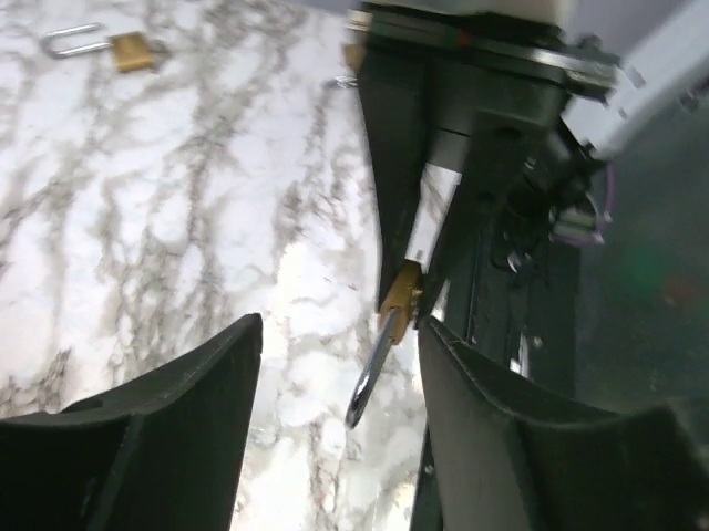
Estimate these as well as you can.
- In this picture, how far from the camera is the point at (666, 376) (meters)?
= 0.501
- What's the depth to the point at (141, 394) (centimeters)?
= 8.2
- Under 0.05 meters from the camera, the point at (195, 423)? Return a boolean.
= False
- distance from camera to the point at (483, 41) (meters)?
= 0.119
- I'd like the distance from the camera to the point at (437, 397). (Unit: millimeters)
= 114
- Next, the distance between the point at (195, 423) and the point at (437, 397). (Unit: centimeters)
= 6.0
